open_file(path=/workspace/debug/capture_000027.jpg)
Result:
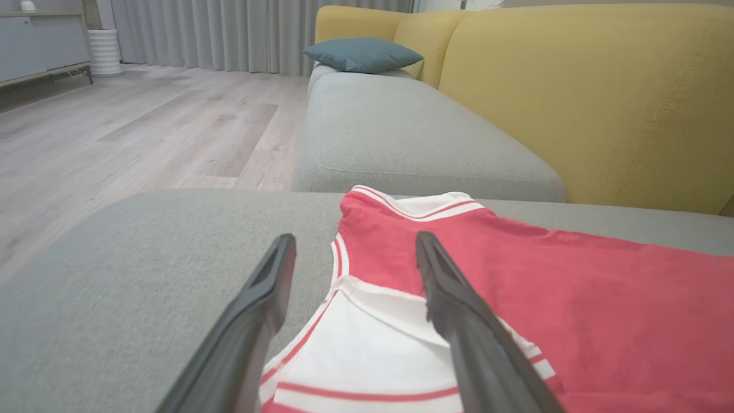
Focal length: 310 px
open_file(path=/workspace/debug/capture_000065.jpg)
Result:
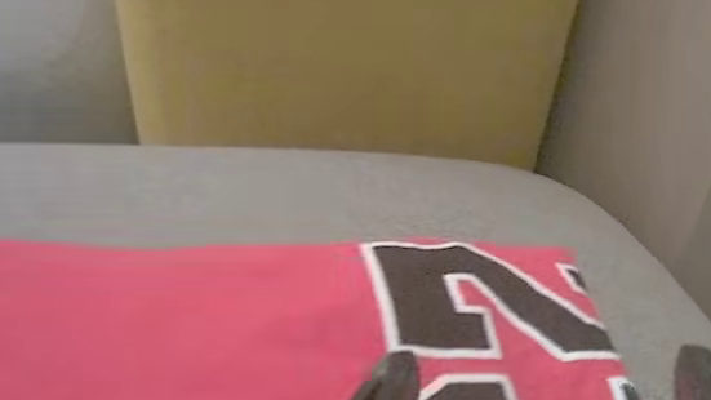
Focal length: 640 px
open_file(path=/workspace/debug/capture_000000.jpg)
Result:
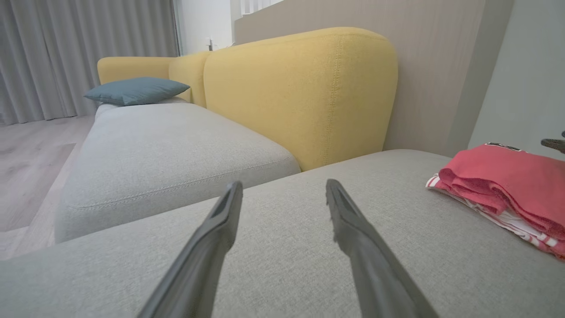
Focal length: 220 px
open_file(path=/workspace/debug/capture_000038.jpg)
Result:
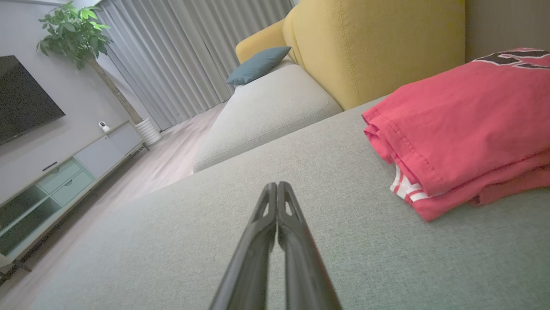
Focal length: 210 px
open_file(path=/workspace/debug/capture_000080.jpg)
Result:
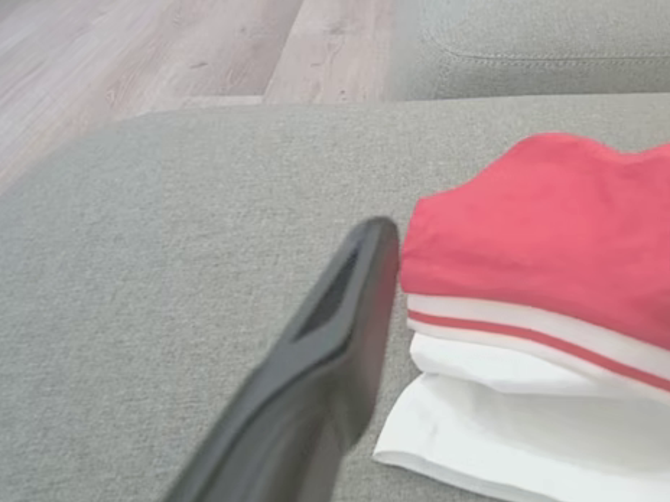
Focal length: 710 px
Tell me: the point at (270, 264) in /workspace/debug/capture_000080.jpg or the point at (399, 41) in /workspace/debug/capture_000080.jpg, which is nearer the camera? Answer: point at (270, 264) in /workspace/debug/capture_000080.jpg
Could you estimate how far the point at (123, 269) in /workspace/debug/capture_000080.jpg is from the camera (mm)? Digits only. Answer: 366
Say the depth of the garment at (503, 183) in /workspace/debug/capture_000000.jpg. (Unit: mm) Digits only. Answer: 260
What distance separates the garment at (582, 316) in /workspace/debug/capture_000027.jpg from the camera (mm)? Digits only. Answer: 241
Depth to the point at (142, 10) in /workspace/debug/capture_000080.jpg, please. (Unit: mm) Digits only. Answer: 1778
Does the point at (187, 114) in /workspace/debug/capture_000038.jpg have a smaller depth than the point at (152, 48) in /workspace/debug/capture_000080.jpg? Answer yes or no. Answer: no
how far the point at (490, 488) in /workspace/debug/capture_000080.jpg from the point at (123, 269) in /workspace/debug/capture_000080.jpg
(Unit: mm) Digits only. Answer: 208
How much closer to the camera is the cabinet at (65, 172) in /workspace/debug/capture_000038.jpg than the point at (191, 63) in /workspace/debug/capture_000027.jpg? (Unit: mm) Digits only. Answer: 1337
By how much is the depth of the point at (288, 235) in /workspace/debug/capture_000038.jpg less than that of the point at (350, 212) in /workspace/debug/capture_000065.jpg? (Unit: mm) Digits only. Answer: 263
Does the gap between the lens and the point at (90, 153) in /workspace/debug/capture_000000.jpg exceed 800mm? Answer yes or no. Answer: no
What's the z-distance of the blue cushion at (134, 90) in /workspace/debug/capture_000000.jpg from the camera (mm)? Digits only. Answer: 1289
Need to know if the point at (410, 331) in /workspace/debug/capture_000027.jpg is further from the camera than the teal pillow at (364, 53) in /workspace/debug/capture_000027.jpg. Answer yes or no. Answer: no
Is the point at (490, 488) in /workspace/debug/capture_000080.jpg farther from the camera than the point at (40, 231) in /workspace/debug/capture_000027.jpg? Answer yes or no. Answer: no
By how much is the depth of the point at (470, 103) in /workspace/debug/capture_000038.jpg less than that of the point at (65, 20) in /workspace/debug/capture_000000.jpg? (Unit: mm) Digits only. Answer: 2103
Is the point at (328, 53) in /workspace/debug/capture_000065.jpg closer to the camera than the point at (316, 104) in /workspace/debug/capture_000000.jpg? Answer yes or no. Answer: yes
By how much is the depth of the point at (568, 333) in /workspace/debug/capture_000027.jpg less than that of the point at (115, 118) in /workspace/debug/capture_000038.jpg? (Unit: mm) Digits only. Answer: 2853
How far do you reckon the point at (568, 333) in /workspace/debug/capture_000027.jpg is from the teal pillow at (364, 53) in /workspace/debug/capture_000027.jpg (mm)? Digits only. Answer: 1587
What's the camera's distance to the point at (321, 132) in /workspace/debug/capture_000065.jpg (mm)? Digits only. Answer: 480
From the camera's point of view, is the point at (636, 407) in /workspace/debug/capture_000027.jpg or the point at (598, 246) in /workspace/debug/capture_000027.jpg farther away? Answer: point at (598, 246) in /workspace/debug/capture_000027.jpg
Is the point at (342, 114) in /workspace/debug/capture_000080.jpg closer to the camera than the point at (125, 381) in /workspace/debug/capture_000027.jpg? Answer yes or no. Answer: no
